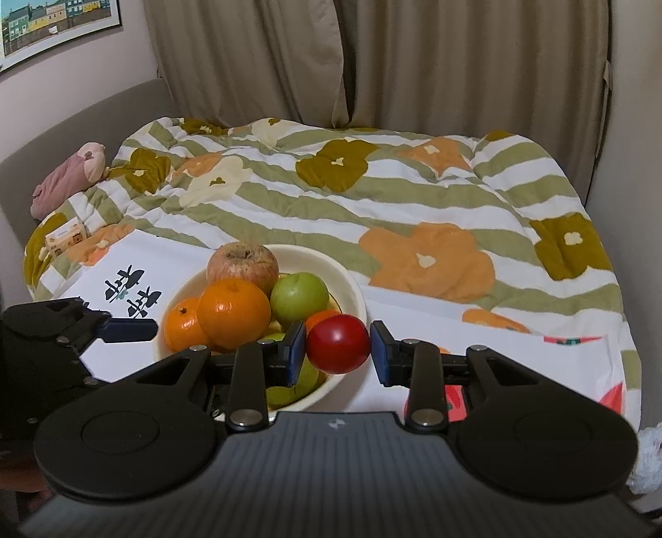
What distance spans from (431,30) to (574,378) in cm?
116.4

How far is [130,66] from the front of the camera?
3.791 ft

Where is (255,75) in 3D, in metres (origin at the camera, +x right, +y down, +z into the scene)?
(-0.358, -0.814, 1.195)

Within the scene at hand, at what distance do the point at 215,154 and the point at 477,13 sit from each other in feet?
3.684

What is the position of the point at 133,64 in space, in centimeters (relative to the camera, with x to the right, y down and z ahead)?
(-110.0, -104.5, 117.2)

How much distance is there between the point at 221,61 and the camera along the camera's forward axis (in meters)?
1.236

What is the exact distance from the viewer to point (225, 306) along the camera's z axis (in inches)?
8.47

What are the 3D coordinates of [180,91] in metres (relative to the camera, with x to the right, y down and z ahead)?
(-0.872, -0.927, 1.399)

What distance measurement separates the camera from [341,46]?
0.884 metres

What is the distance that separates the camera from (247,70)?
1195 millimetres

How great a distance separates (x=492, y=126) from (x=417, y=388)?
1.254 metres

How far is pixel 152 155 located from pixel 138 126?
0.337m

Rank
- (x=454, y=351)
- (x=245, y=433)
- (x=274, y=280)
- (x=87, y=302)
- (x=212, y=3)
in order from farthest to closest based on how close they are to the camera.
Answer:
(x=212, y=3)
(x=87, y=302)
(x=274, y=280)
(x=454, y=351)
(x=245, y=433)

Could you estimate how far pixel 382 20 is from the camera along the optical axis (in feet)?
2.927

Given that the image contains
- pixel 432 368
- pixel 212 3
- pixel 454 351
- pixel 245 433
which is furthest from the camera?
pixel 212 3

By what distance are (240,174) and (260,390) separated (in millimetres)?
968

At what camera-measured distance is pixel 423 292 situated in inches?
21.10

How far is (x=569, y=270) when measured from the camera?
1.664ft

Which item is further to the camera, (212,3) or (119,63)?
(119,63)

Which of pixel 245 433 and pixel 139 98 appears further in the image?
pixel 139 98

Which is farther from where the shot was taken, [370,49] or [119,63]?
[119,63]

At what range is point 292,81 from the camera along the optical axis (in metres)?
1.126

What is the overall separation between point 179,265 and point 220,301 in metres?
0.203
